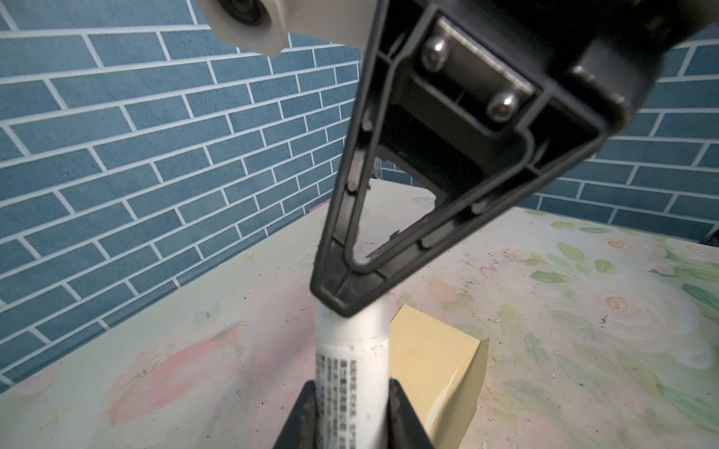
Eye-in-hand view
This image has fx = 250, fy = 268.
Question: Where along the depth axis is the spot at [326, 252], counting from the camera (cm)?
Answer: 7.2

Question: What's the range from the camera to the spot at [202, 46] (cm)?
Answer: 44.1

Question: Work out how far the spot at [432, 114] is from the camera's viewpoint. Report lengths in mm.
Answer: 73

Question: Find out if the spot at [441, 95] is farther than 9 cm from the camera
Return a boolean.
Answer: false

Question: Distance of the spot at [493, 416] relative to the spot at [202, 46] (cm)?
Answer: 66.1

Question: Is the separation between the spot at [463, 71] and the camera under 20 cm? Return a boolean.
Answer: true

